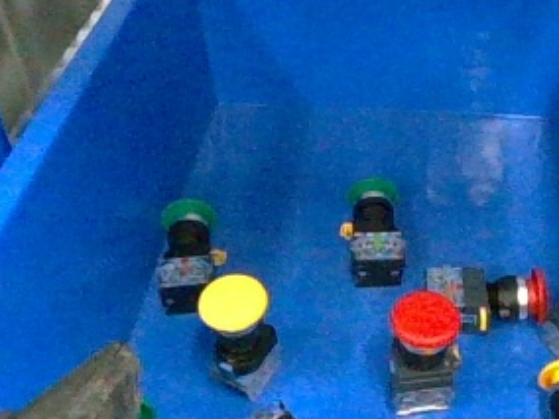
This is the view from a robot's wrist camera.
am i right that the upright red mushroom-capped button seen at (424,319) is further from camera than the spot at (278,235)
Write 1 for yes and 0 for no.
0
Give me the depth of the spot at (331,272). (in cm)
About 56.4 cm from the camera.
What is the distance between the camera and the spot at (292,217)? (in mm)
That's 614 mm.
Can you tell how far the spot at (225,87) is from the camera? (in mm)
I'd estimate 717 mm.
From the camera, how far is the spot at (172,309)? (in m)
Somewhere near 0.544 m.
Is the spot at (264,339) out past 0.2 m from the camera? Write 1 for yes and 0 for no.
1
